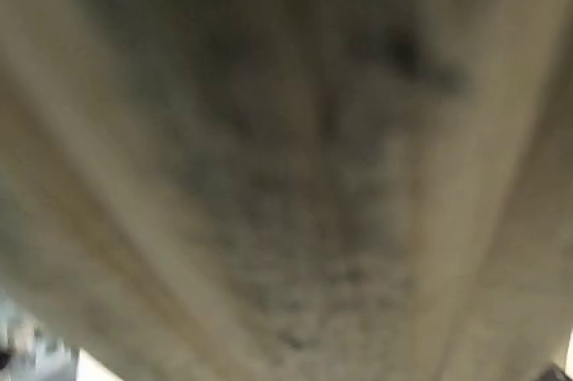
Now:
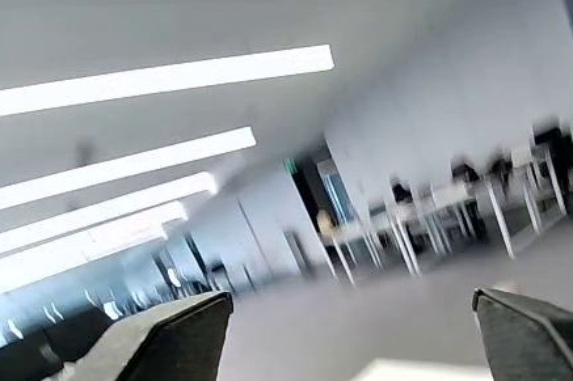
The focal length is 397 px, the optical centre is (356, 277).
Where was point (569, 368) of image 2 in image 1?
on the gripper
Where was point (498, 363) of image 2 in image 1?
on the gripper
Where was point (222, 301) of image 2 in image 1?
on the gripper
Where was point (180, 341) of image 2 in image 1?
on the gripper
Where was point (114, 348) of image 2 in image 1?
on the gripper
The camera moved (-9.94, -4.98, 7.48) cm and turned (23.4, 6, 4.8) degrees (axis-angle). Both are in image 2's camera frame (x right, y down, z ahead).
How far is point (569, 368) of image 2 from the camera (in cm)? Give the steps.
In image 1: it moves with the camera, so can't triangulate
Depth ≈ 6.1 cm
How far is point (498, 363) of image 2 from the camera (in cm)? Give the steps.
In image 1: it moves with the camera, so can't triangulate
Depth ≈ 8.7 cm
